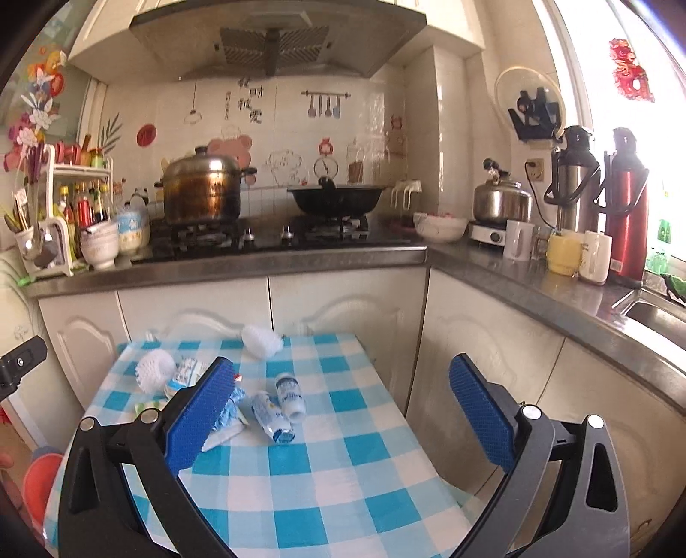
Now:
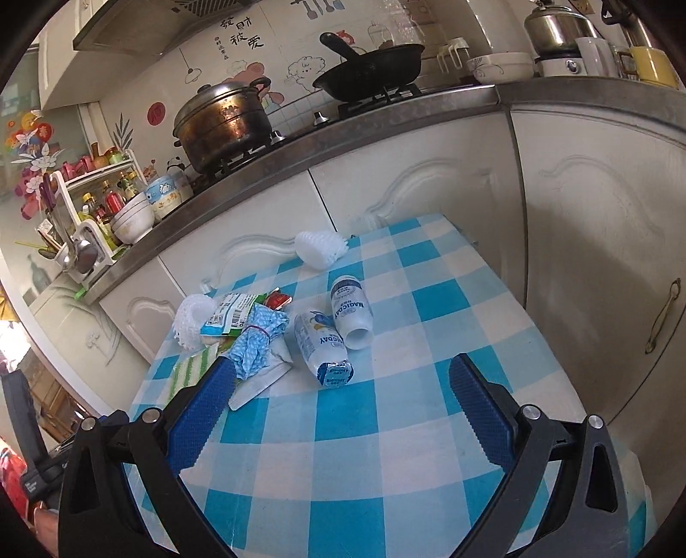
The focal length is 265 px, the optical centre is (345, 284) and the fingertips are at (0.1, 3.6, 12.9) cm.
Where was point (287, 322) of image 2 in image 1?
[245, 396]
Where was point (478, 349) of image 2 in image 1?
[370, 433]
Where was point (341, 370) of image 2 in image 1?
[289, 435]
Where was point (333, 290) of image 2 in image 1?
[279, 381]
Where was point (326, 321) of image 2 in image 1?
[274, 402]
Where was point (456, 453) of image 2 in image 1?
[359, 485]
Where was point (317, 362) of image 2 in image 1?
[273, 428]
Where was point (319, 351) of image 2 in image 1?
[275, 422]
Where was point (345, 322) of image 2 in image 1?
[289, 406]
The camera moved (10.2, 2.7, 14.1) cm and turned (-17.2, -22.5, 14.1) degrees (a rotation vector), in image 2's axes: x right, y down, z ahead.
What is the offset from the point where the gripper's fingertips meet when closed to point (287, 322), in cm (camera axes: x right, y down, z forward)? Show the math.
Same point in image 1: (245, 396)
Lens distortion: too large to triangulate
Estimated depth ~ 30.9 cm
Right of the camera ~ -6.9 cm
Down from the camera ~ 4.6 cm
From the fingertips = (right, down, depth) - fingertips = (-6.9, 4.6, 30.9) - (0.1, 3.6, 12.9) = (-7.0, 1.0, 18.0) cm
Is that point where the fingertips would close? no
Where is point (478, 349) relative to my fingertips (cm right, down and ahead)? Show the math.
Same point in image 1: (370, 433)
Lens distortion: too large to triangulate
Estimated depth ~ 21.2 cm
Right of the camera ~ 12.1 cm
Down from the camera ~ 5.9 cm
From the fingertips = (right, down, depth) - fingertips = (12.1, 5.9, 21.2) - (0.1, 3.6, 12.9) = (12.0, 2.3, 8.3) cm
Is that point where the fingertips would close? no
